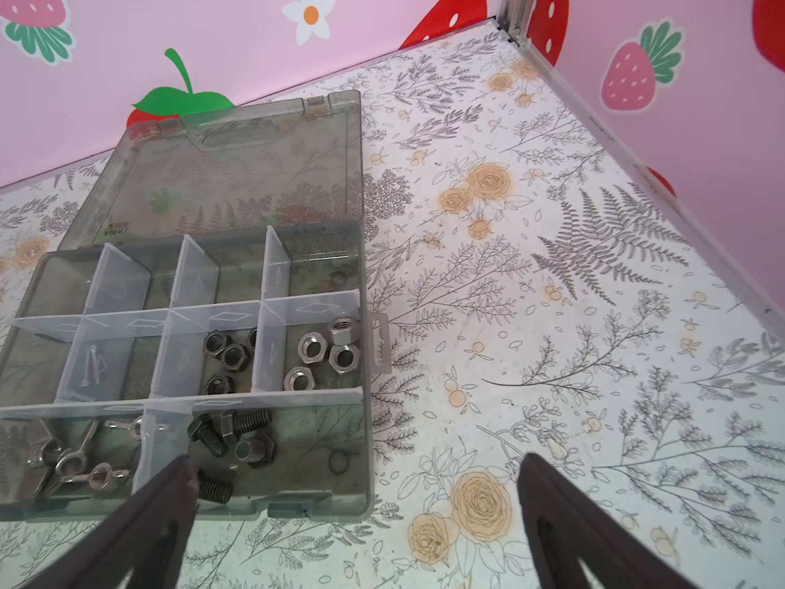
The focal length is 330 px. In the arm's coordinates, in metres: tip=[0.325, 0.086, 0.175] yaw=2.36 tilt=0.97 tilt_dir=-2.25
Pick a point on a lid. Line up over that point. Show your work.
Lid: pixel (263, 164)
Spot straight below the gripper: (391, 480)
Offset right in the picture ≈ -0.137 m
Offset up in the picture ≈ 0.300 m
Picture right, in the arm's axes = (cos(yaw), sin(yaw)) = (cos(2.36), sin(2.36)) = (-0.710, 0.704)
Picture up, in the arm's axes = (-sin(yaw), cos(yaw)) = (-0.704, -0.710)
Move = offset right × picture right + offset up × picture up = -0.137 × (-0.710, 0.704) + 0.300 × (-0.704, -0.710) = (-0.114, -0.309) m
New position = tip + move = (0.325, 0.086) + (-0.114, -0.309) = (0.211, -0.223) m
Distance to move = √((-0.114)² + (-0.309)²) = 0.329 m
Lined up before moving (within 0.02 m)? 0.329 ≥ 0.02, so no
